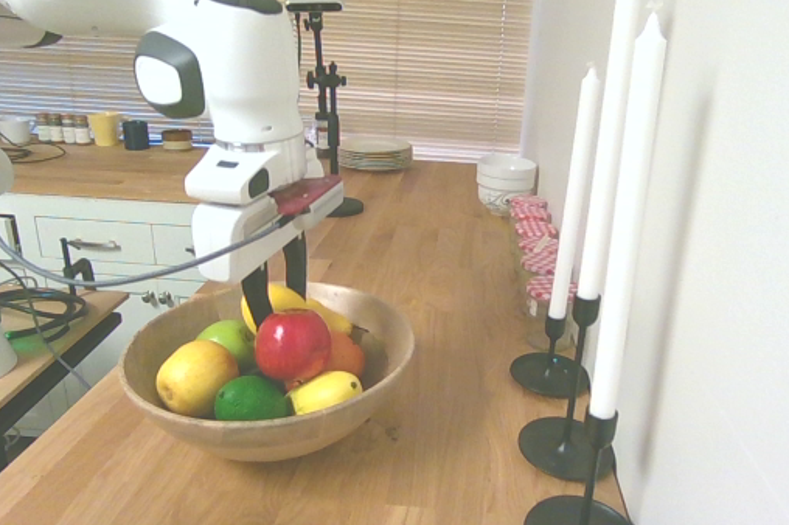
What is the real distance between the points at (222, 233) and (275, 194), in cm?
7.8
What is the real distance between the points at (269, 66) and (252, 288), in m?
0.23
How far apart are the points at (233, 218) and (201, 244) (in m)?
0.04
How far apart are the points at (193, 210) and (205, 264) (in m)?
0.05
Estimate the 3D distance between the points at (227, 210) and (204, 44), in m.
0.15
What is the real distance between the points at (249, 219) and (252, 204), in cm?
2.5
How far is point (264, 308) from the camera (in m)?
0.65
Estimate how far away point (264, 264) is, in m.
0.64
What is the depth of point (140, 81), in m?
0.60
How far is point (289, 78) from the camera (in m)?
0.57
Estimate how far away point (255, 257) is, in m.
0.61
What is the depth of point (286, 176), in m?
0.60
